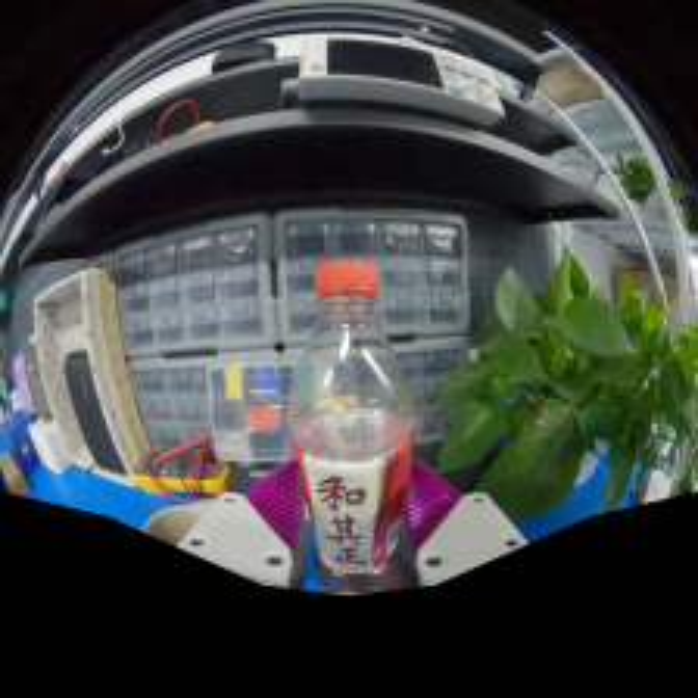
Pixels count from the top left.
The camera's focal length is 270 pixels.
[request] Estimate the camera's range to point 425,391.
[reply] 40.4 centimetres
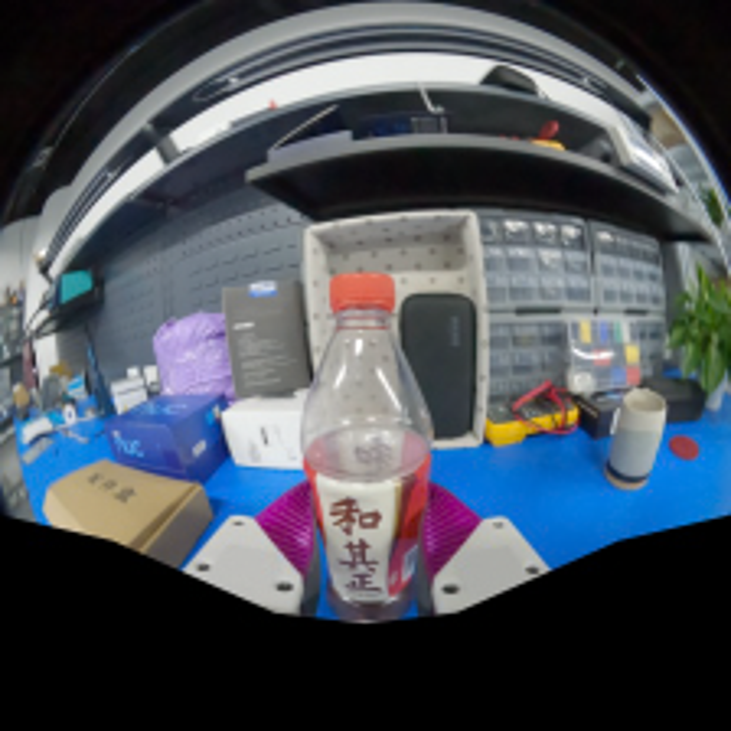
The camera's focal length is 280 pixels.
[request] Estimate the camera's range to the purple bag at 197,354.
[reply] 46.4 centimetres
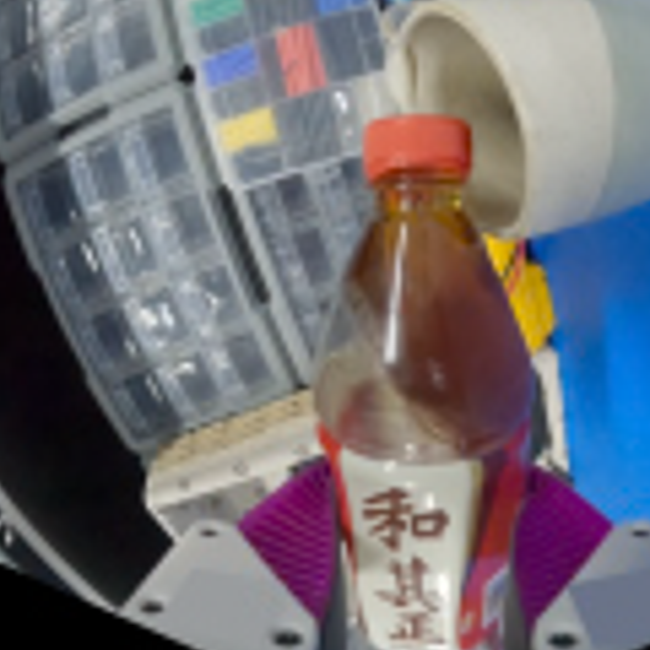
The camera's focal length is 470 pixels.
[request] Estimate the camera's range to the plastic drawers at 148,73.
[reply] 29.9 centimetres
